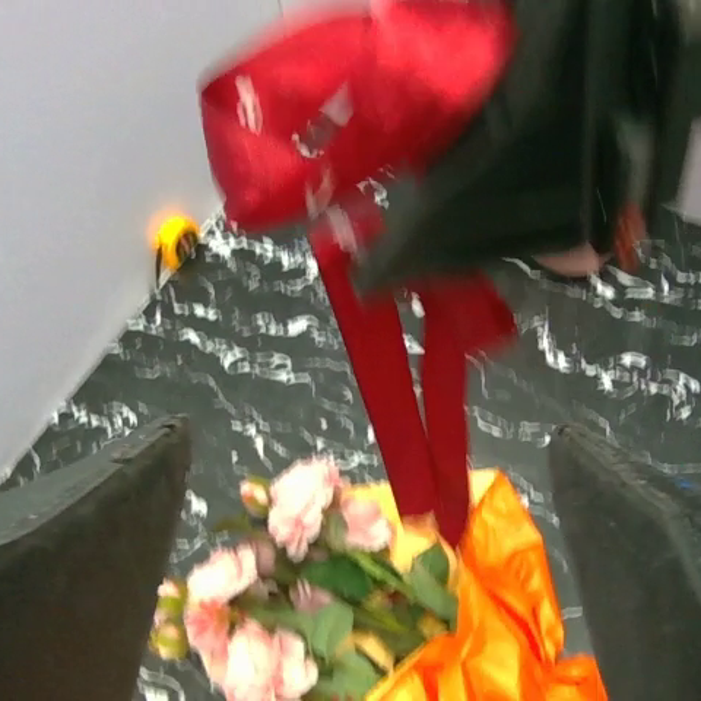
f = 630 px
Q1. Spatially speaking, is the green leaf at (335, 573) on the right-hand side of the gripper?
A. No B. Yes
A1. A. No

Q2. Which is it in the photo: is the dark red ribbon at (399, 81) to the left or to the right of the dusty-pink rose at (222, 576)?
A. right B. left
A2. A. right

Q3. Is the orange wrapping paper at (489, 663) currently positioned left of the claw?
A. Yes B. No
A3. B. No

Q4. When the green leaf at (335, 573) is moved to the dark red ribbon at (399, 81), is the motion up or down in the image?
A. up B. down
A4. A. up

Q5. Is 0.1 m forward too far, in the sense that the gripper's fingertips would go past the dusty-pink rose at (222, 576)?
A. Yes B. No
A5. A. Yes

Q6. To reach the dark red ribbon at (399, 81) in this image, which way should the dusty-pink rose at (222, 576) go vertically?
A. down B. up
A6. B. up

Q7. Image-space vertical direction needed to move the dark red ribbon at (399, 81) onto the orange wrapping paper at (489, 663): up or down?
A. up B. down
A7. B. down

